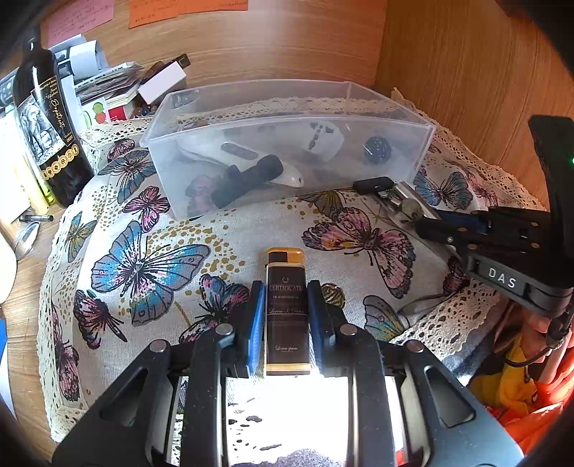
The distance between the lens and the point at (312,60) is 34.6cm.
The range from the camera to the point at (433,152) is 29.1cm.
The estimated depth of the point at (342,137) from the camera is 15.2cm.
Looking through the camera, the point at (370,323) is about 11.6cm away.
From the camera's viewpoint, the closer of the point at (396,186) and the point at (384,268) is the point at (384,268).
